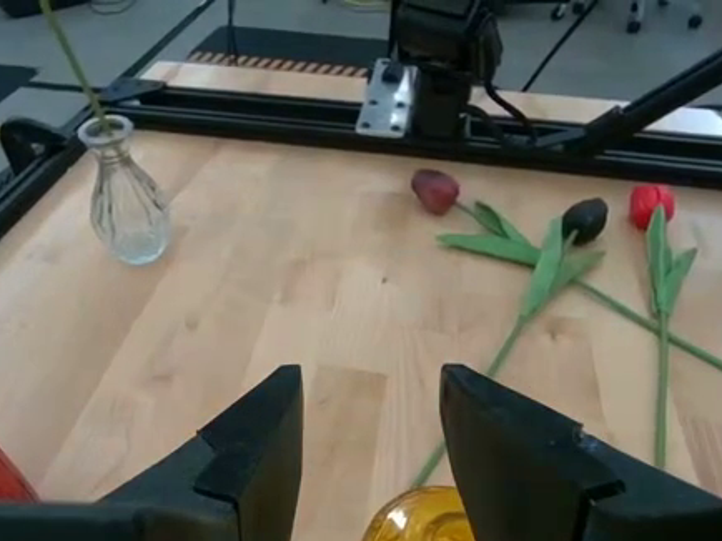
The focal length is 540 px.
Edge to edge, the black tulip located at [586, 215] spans 1.3 in.
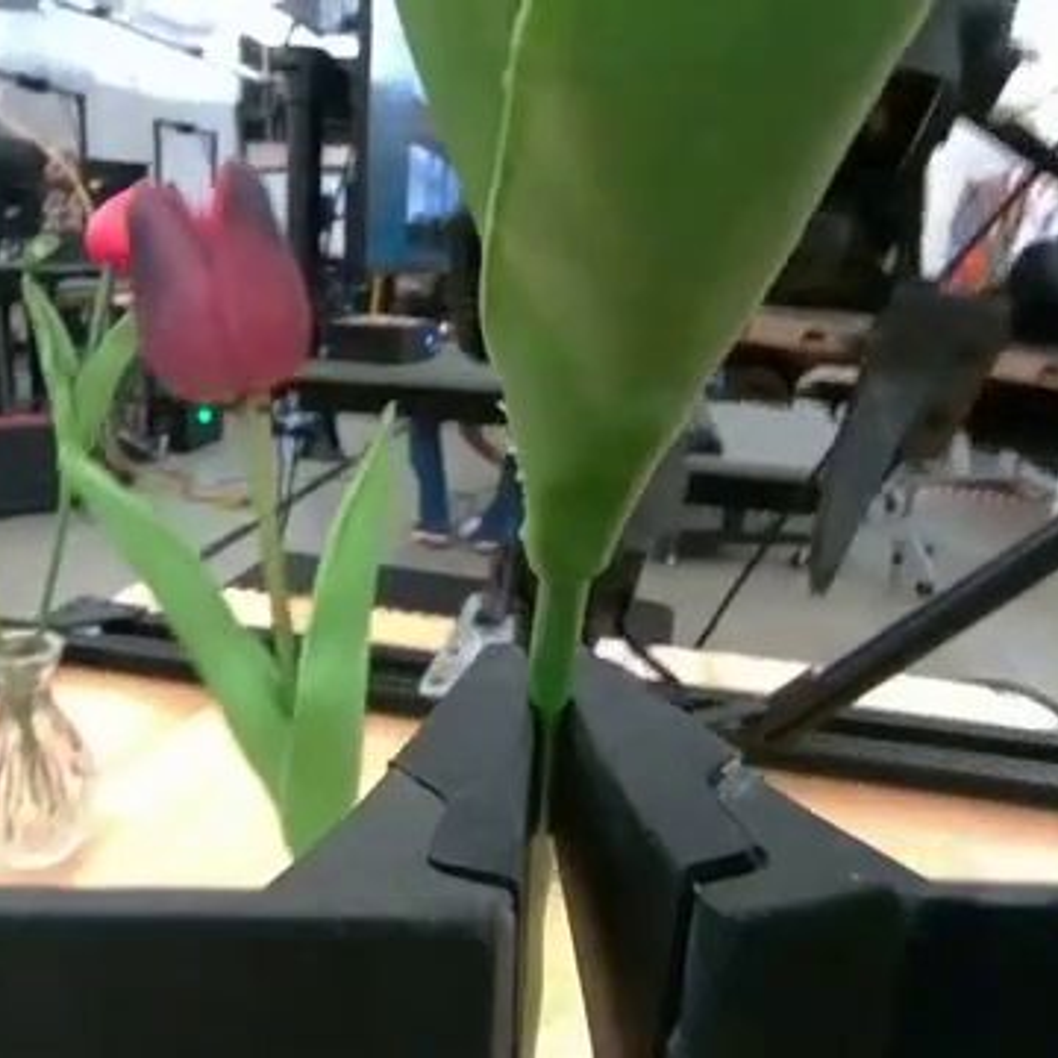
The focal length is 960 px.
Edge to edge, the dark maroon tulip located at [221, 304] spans 1.3 in.
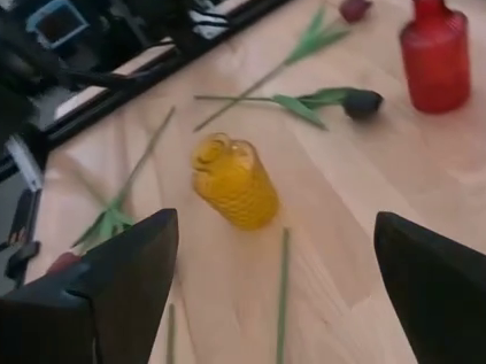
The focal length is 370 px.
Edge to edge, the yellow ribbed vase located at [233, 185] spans 2.6 in.
